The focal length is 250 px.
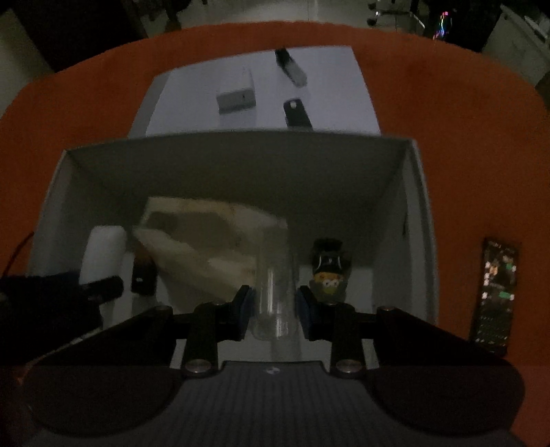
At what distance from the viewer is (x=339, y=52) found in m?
0.366

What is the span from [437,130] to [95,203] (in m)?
0.505

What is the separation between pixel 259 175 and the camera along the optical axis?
244 mm

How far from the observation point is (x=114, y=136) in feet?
1.236

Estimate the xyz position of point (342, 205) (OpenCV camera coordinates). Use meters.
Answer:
(0.081, -0.027, 0.288)

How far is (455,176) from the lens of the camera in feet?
0.985

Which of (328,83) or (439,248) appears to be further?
(328,83)

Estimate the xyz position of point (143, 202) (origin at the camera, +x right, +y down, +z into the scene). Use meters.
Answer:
(-0.172, -0.035, 0.315)

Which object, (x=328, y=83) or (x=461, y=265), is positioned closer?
(x=461, y=265)

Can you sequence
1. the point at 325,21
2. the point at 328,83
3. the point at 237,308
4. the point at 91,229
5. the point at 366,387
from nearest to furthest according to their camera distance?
the point at 366,387 → the point at 237,308 → the point at 91,229 → the point at 328,83 → the point at 325,21

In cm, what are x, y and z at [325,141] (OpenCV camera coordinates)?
(4.2, -7.0, 19.3)

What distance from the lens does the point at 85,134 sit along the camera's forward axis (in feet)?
1.284

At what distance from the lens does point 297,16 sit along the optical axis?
124.3 centimetres

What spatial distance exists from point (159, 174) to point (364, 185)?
21.4cm

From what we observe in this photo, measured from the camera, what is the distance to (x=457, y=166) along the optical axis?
30.5 cm

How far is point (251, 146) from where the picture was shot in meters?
0.205

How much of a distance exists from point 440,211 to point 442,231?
0.027m

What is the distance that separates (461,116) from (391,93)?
0.141 meters

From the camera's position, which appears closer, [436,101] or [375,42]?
[436,101]

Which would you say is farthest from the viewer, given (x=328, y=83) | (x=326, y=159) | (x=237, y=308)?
(x=328, y=83)

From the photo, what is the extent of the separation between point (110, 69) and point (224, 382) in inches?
28.40

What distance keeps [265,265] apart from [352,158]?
0.418 feet

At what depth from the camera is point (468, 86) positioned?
1.158 feet
